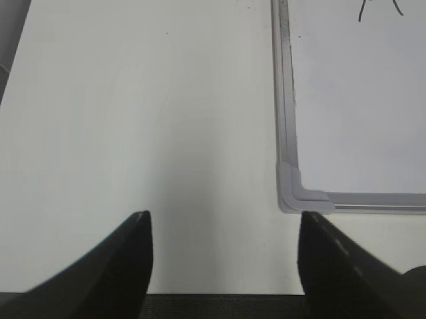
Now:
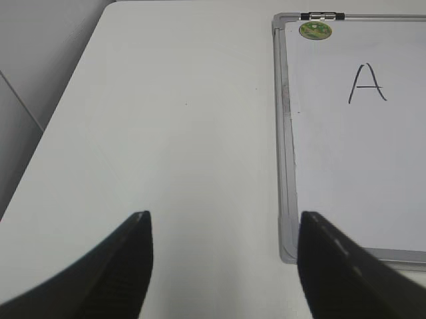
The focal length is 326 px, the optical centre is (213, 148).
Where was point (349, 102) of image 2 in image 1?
[359, 20]
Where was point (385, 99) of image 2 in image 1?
[402, 13]
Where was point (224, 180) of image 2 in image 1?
[216, 125]
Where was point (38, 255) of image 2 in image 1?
[21, 219]
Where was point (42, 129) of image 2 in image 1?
[7, 71]
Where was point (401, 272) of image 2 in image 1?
[408, 216]
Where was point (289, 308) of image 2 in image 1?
[289, 260]
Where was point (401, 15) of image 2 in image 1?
out of view
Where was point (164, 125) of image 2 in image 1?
[142, 61]
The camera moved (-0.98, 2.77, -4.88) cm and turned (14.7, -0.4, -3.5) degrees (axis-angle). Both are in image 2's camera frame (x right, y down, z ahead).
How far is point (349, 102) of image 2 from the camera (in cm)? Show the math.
Match in image 1: (359, 20)
Lens distortion: small
With the camera's turn undone = (359, 20) rotated by (-14.7, 0.4, 3.5) degrees = (358, 118)
Parallax in y = 118 - 102 = 16 px
Pixels from centre = 118 - 148 = -30 px
Depth = (focal length × move down - pixels from centre × move ahead) / parallax = (326 × 2.77 - (-30) × (-4.88)) / 16 = (903.02 - 146.4) / 16 = 756.62 / 16 = 47.3 cm
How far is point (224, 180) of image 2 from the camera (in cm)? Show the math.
Match in image 1: (216, 125)
Lens distortion: small
With the camera's turn undone = (216, 125) rotated by (-14.7, 0.4, 3.5) degrees = (217, 210)
Parallax in y = 210 - 180 = 30 px
Pixels from centre = 210 - 148 = 62 px
Depth = (focal length × move down - pixels from centre × move ahead) / parallax = (326 × 2.77 - 62 × (-4.88)) / 30 = (903.02 - (-302.56)) / 30 = 1205.58 / 30 = 40.2 cm
